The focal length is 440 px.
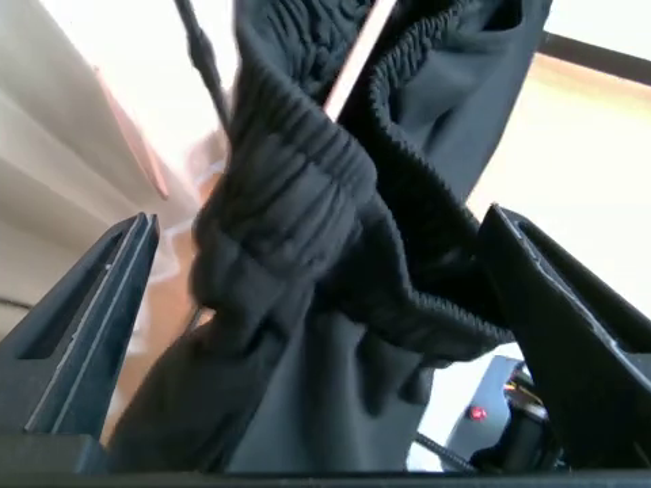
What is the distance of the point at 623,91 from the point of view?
4.940 feet

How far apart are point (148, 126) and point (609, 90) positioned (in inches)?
56.66

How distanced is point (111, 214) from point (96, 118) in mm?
239

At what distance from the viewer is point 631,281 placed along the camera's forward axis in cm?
129.0

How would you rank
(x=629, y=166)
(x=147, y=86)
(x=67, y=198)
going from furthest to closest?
(x=629, y=166), (x=147, y=86), (x=67, y=198)

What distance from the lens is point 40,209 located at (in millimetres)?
804

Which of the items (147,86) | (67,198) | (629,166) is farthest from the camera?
(629,166)

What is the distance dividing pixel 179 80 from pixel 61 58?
392mm

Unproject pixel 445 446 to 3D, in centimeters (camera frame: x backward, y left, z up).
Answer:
(-94.9, -24.8, -42.6)

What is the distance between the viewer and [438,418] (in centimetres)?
96.8

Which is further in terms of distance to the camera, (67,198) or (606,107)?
(606,107)

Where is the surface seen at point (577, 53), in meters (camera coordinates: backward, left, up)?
(-1.528, -0.820, 0.626)

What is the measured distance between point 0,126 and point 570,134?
60.02 inches

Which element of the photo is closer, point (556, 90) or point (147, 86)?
point (147, 86)

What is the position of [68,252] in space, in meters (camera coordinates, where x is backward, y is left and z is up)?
(-0.971, 0.596, -0.021)

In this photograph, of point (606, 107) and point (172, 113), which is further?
point (606, 107)

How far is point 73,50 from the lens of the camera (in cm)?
70.2

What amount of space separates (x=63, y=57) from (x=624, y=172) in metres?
1.508

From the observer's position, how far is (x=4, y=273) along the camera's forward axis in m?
0.757

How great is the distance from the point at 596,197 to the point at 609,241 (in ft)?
0.466

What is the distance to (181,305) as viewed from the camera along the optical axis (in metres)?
1.327

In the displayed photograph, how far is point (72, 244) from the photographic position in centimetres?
96.7

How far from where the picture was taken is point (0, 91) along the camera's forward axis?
69.0 cm
